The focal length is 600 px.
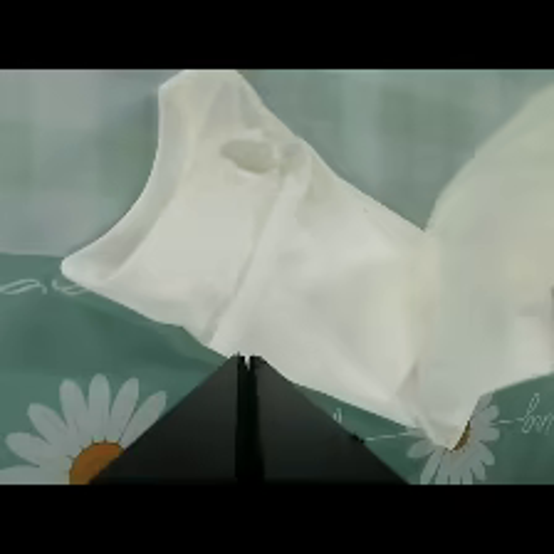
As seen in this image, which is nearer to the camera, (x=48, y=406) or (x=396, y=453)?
(x=48, y=406)

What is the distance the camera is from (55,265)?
1.153 feet

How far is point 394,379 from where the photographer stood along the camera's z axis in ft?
1.585

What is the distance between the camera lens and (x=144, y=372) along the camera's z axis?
0.376 meters

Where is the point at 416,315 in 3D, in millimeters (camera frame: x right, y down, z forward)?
(134, 24, 501)

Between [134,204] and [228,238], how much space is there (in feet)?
0.232

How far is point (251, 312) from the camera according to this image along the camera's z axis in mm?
420

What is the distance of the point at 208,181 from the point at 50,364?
15.9 centimetres

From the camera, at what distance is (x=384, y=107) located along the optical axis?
1.627ft

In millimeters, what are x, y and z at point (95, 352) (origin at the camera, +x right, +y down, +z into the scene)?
(-99, 40, 361)

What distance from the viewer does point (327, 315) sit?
1.490 ft

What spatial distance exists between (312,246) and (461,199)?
0.174 meters

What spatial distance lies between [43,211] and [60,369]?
0.094 m

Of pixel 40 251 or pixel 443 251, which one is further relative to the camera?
pixel 443 251

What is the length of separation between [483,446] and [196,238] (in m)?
0.331

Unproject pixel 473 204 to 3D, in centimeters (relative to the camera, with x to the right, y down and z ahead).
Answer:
(19.6, -7.5, 54.1)

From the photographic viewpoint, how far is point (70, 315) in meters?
0.354

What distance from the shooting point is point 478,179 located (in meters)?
0.550

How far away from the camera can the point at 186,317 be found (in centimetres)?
39.4

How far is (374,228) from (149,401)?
22.8cm

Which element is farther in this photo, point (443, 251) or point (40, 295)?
point (443, 251)
